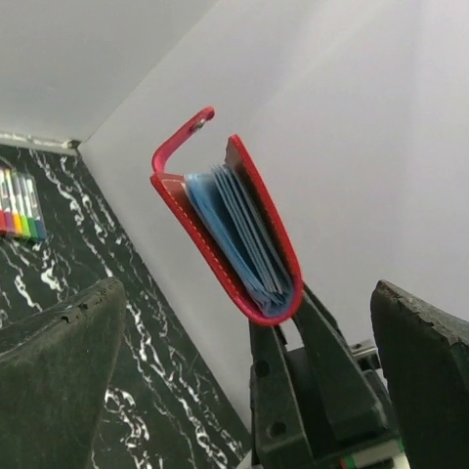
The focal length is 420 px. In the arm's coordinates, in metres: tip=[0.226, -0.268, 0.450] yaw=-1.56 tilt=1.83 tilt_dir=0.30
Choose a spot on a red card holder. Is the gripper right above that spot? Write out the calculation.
Red card holder: at (170, 186)
Going straight down, the gripper lands: left of the picture
Gap right in the picture ≈ -0.041 m (measured in the arm's xy plane; from this camera angle, the point appears right of the landing spot)
Gap up in the picture ≈ 0.027 m
Picture right, in the arm's axes = (cos(yaw), sin(yaw)) = (cos(-1.56), sin(-1.56)) = (0.011, -1.000)
Picture up, in the arm's axes = (-sin(yaw), cos(yaw)) = (1.000, 0.011)
Move = gap right * picture right + gap up * picture up = -0.041 * (0.011, -1.000) + 0.027 * (1.000, 0.011) = (0.027, 0.041) m
Goal = tip + move = (0.226, -0.268) + (0.027, 0.041) = (0.253, -0.227) m
Distance to move = sqrt(0.027^2 + 0.041^2) = 0.049 m
Lined up (within 0.02 m)? 0.049 >= 0.02, so no
